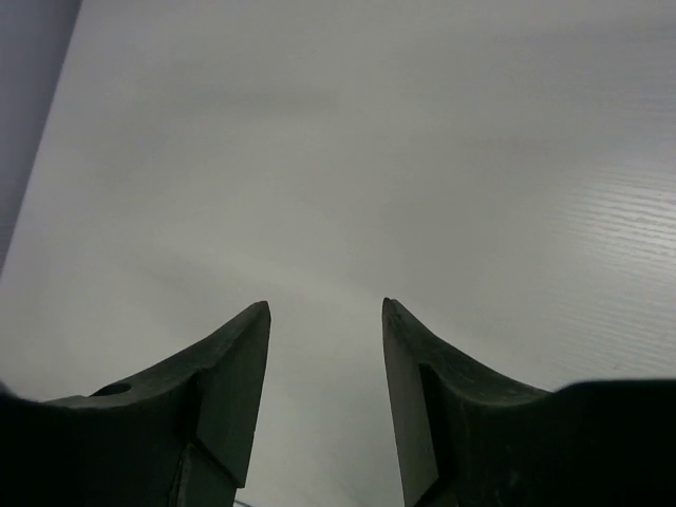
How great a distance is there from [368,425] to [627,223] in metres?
0.181

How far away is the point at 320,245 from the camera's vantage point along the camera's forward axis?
295 mm

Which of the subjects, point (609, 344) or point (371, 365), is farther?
point (371, 365)

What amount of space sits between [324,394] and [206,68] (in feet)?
1.037

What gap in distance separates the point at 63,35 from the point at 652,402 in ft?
2.583

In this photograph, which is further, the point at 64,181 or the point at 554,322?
the point at 64,181

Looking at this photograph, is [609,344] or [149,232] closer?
[609,344]

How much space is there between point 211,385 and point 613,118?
0.771ft

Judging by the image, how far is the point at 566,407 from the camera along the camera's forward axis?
0.115 ft

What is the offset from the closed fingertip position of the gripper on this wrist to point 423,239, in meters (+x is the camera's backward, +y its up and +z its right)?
(-0.109, 0.030, 0.056)

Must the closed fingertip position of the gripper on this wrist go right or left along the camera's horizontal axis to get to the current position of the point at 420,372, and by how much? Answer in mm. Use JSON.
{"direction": "right", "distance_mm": 21}

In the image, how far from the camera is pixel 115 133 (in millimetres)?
455

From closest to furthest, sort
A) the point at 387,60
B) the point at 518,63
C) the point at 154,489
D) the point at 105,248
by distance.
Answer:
the point at 154,489 → the point at 518,63 → the point at 387,60 → the point at 105,248

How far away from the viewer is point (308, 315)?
0.291 metres

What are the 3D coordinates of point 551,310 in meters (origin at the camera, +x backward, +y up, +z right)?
(-0.216, -0.028, 0.110)

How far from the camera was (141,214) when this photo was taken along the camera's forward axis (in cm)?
40.8

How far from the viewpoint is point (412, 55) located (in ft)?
0.926

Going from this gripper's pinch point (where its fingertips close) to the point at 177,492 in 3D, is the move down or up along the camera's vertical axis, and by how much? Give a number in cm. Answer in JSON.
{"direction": "down", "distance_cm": 2.1}

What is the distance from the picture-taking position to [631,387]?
33mm

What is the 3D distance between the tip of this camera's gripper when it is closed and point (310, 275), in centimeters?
14.8

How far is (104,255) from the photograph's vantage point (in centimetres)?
42.9

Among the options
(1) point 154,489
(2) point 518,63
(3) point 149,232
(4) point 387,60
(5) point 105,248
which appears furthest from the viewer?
(5) point 105,248

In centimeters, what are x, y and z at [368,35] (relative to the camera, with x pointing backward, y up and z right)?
(-30.4, 16.2, 2.1)

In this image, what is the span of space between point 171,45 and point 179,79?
4.7 cm

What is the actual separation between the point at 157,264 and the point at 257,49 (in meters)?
0.212

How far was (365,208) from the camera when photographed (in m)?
0.281

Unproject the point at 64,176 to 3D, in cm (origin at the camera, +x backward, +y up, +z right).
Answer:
(-49.6, 9.6, -33.0)
